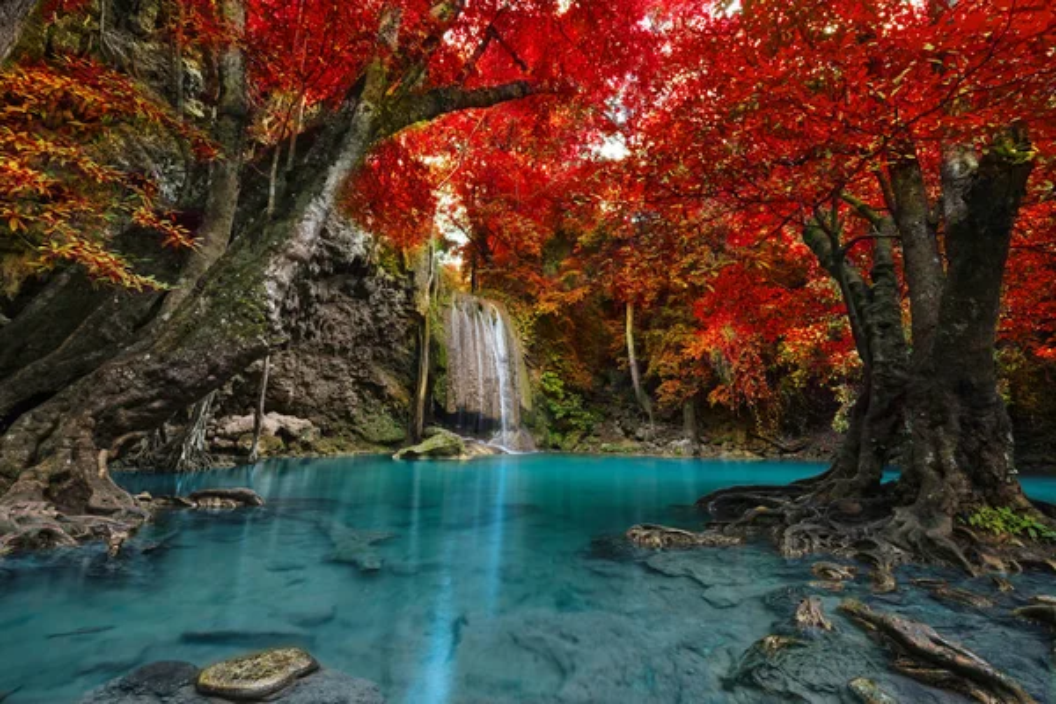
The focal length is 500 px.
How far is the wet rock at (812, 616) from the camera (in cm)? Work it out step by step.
Edge pixels: (794, 620), (831, 620)
True span ~ 21.8 cm
Span in pixels = 831 - 794 = 37 px
Depth = focal length * true span / span in pixels = 500 * 21.8 / 37 = 294.6 cm
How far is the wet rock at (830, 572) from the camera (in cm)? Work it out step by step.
Edge pixels: (811, 569), (855, 575)
True span ~ 35.7 cm
Span in pixels = sqrt((855 - 811)**2 + (575 - 569)**2) = 44 px
Depth = focal length * true span / span in pixels = 500 * 35.7 / 44 = 405.7 cm
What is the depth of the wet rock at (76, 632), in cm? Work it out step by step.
Edge pixels: (46, 636), (113, 627)
True span ~ 36.8 cm
Span in pixels = sqrt((113 - 46)**2 + (636 - 627)**2) = 68 px
Depth = focal length * true span / span in pixels = 500 * 36.8 / 68 = 270.6 cm
